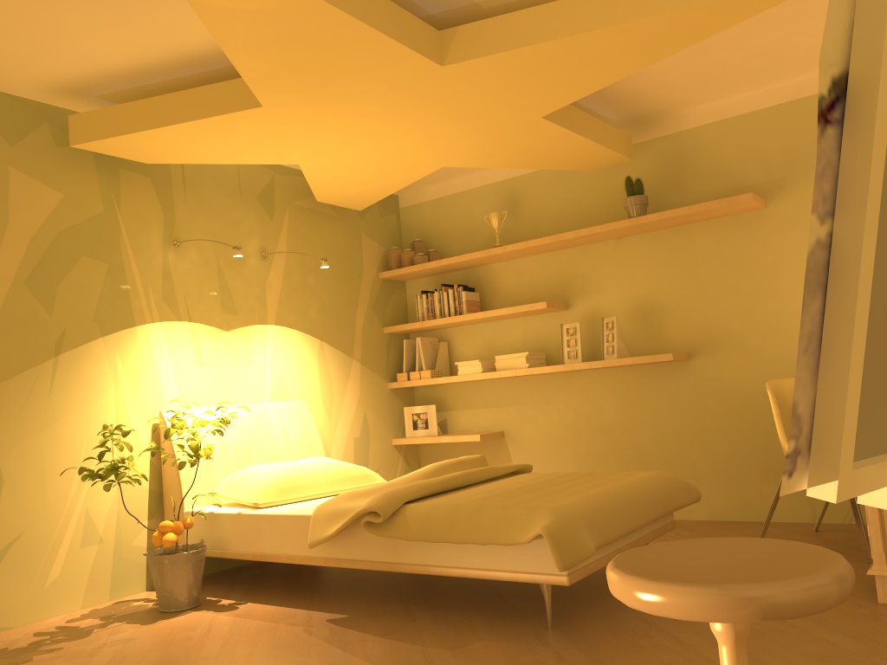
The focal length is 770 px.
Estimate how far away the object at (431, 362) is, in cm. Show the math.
Endpoints: (433, 338), (433, 378)
Actual size ≈ 28.2 cm
Size in pixels = 378 - 338 = 40 px
Distance = focal length * actual size / size in pixels = 770 * 28.2 / 40 = 542.9 cm
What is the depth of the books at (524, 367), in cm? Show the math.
Endpoints: (496, 368), (545, 365)
Actual size ≈ 32.1 cm
Size in pixels = sqrt((545 - 496)^2 + (368 - 365)^2) = 49 px
Distance = focal length * actual size / size in pixels = 770 * 32.1 / 49 = 504.4 cm
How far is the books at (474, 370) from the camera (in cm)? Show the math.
Endpoints: (458, 371), (494, 367)
Actual size ≈ 25.1 cm
Size in pixels = sqrt((494 - 458)^2 + (371 - 367)^2) = 36 px
Distance = focal length * actual size / size in pixels = 770 * 25.1 / 36 = 536.9 cm
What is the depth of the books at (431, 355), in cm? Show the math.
Endpoints: (427, 337), (427, 377)
Actual size ≈ 28.5 cm
Size in pixels = 377 - 337 = 40 px
Distance = focal length * actual size / size in pixels = 770 * 28.5 / 40 = 548.6 cm
